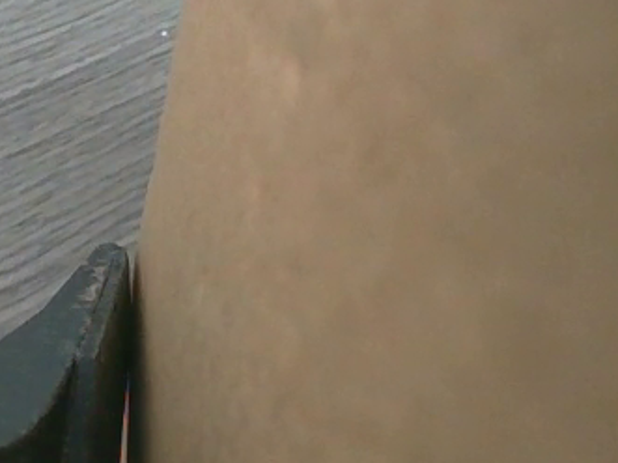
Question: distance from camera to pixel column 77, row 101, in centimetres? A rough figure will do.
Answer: Close to 18 centimetres.

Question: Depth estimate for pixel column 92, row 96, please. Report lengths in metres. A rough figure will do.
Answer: It's 0.18 metres away.

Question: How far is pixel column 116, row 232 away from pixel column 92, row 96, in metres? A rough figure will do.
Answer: approx 0.03 metres

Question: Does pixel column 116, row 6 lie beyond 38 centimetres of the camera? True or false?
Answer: false

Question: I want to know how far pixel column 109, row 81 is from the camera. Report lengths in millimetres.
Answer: Its depth is about 185 millimetres.

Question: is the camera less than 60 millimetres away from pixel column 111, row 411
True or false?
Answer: false

